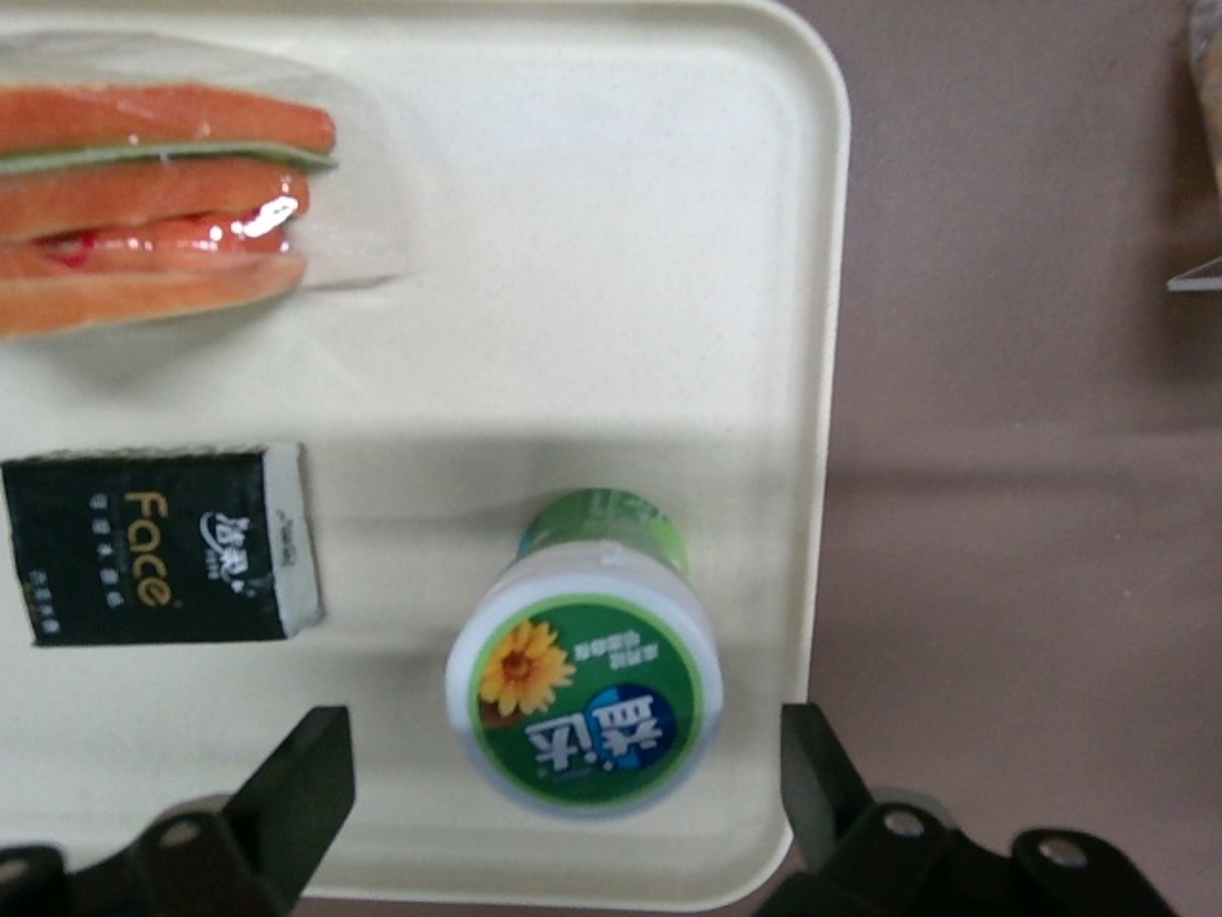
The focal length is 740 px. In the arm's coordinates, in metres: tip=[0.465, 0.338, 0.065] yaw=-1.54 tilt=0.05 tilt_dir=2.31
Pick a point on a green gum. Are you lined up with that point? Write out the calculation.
Green gum: pixel (583, 690)
Where the gripper would land: (573, 712)
Gap right in the picture ≈ 0.003 m
Gap up in the picture ≈ 0.011 m
Picture right, in the arm's axes = (cos(yaw), sin(yaw)) = (cos(-1.54), sin(-1.54)) = (0.031, -1.000)
Picture up, in the arm's axes = (-sin(yaw), cos(yaw)) = (1.000, 0.031)
Move = gap right · picture right + gap up · picture up = 0.003 · (0.031, -1.000) + 0.011 · (1.000, 0.031) = (0.011, -0.003) m
Goal = tip + move = (0.465, 0.338) + (0.011, -0.003) = (0.476, 0.335) m
Length of the move = √(0.011² + (-0.003)²) = 0.011 m
Lined up (within 0.02 m)? 0.011 < 0.02, so yes
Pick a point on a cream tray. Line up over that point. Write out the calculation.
Cream tray: pixel (631, 230)
Where the gripper would land: (573, 712)
Gap right in the picture ≈ 0.012 m
Gap up in the picture ≈ 0.108 m
Picture right, in the arm's axes = (cos(yaw), sin(yaw)) = (cos(-1.54), sin(-1.54)) = (0.031, -1.000)
Picture up, in the arm's axes = (-sin(yaw), cos(yaw)) = (1.000, 0.031)
Move = gap right · picture right + gap up · picture up = 0.012 · (0.031, -1.000) + 0.108 · (1.000, 0.031) = (0.108, -0.009) m
Goal = tip + move = (0.465, 0.338) + (0.108, -0.009) = (0.573, 0.329) m
Length of the move = √(0.108² + (-0.009)²) = 0.108 m
Lined up to begin with (within 0.02 m)? 0.108 ≥ 0.02, so no
